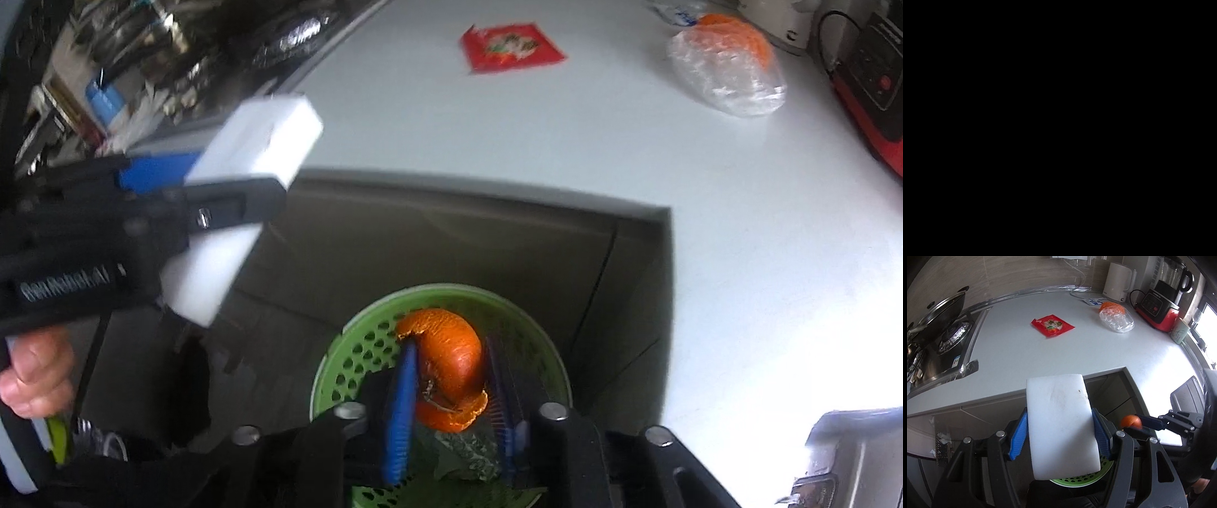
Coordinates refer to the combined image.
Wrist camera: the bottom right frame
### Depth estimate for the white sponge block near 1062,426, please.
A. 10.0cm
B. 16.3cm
A. 10.0cm

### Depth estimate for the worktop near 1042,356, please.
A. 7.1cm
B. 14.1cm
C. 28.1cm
C. 28.1cm

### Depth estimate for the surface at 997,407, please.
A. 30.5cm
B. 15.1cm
A. 30.5cm

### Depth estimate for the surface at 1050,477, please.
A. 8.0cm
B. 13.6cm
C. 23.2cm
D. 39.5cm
A. 8.0cm

